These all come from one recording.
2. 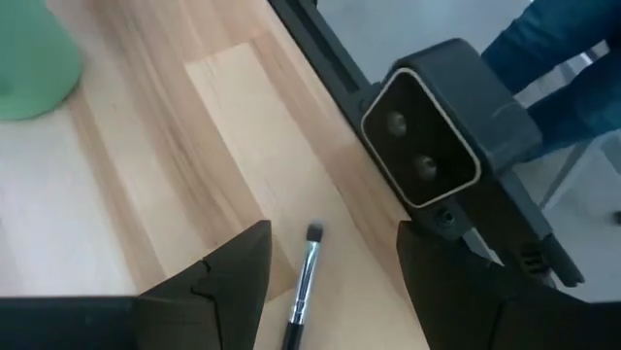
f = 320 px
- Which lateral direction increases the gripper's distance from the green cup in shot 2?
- Right.
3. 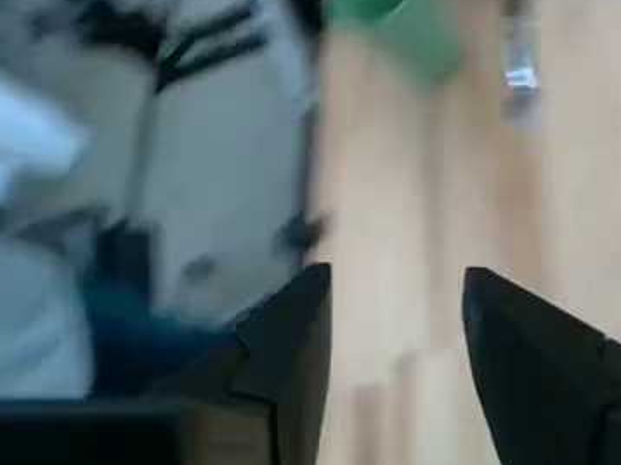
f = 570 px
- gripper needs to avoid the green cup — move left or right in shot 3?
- Left.
